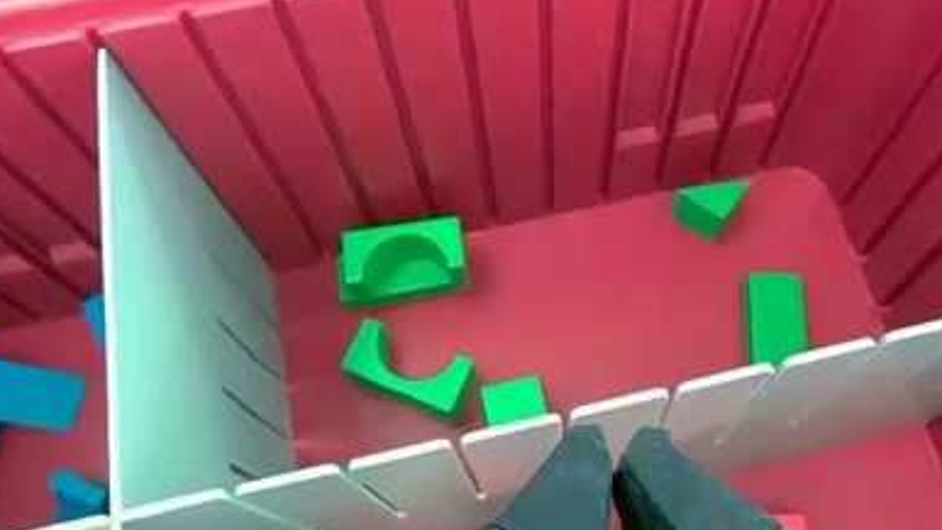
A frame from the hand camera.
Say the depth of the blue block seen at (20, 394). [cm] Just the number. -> 30.7
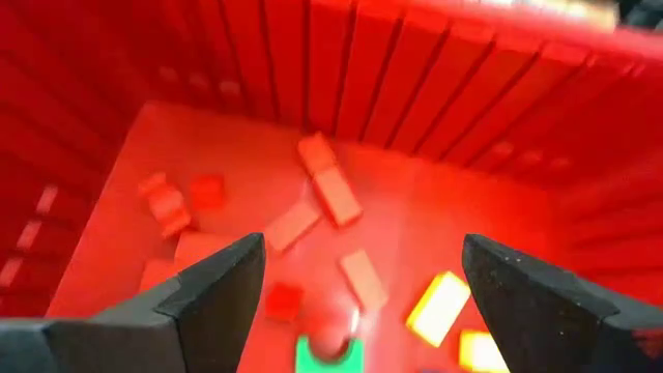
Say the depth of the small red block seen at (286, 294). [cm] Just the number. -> 32.4
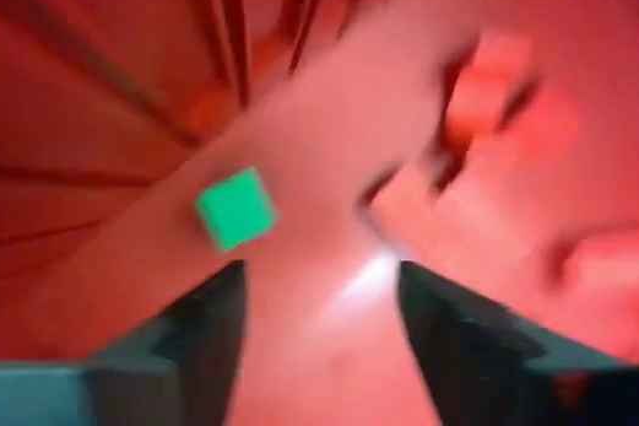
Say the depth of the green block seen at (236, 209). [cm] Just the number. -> 19.2
